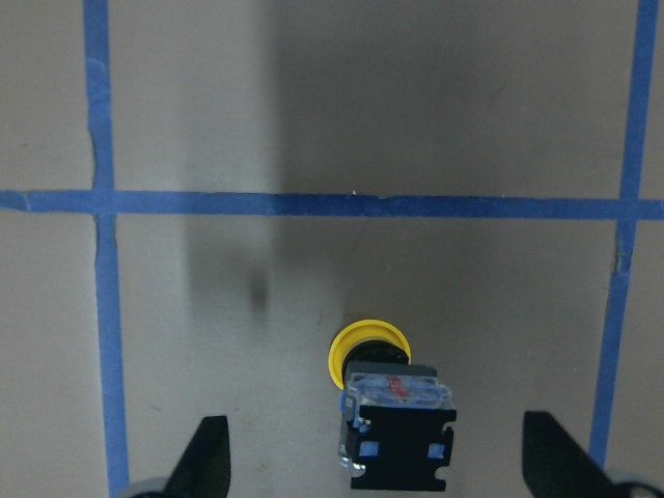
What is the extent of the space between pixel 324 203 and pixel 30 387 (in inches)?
6.34

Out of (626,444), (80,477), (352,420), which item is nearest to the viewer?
(352,420)

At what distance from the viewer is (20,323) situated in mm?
219

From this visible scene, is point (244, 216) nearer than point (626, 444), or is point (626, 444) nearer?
point (244, 216)

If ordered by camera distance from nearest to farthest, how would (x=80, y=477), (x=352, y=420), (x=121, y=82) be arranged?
(x=352, y=420), (x=121, y=82), (x=80, y=477)

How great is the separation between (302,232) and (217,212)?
0.128 feet

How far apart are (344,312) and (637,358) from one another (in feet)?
0.50

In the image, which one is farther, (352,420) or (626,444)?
(626,444)

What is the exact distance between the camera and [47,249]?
0.21m

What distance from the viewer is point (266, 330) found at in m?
0.23

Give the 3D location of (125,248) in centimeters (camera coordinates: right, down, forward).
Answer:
(-9.6, 0.0, 21.7)

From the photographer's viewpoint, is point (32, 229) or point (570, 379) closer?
point (32, 229)

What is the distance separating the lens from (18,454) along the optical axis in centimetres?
23.1

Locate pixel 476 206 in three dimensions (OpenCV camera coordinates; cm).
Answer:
(6.3, -1.9, 22.5)

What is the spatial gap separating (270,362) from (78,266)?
9.7 centimetres

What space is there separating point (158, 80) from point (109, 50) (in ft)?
0.07

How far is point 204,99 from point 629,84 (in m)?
0.19

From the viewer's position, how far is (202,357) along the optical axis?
0.23 meters

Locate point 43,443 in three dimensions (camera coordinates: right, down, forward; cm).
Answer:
(-14.2, 9.3, 23.1)

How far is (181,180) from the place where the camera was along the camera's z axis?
21.3 centimetres

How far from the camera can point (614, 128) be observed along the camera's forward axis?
0.731ft

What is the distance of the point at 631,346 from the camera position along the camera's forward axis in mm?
245

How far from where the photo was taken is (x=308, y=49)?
0.676 ft
